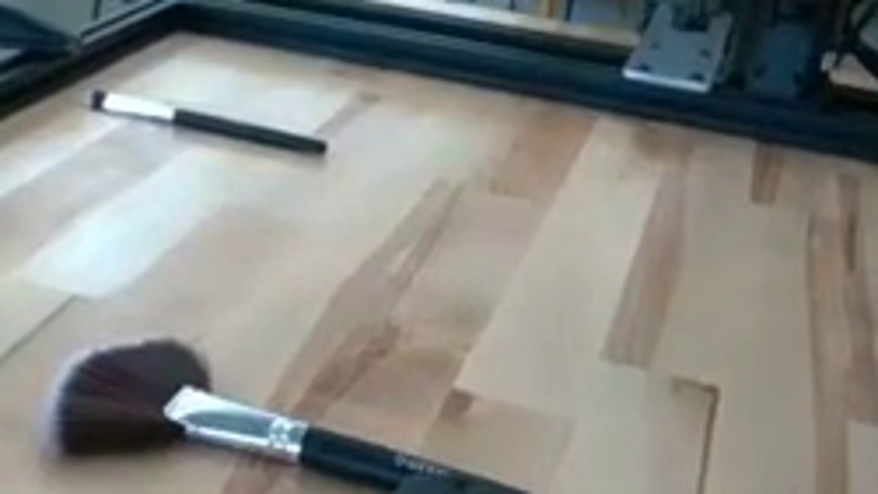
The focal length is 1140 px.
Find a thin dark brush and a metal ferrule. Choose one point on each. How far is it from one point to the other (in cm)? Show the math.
Thin dark brush: at (117, 390), depth ≈ 34.4 cm
Metal ferrule: at (215, 418), depth ≈ 34.2 cm
Difference across the image ≈ 3.1 cm
Depth difference = 34.4 - 34.2 = 0.2 cm
Distance = sqrt(difference across the image^2 + depth difference^2) = sqrt(3.1^2 + 0.2^2) = 3.1 cm
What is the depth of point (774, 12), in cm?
61.2
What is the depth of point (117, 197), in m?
0.489
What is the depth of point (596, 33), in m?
0.721
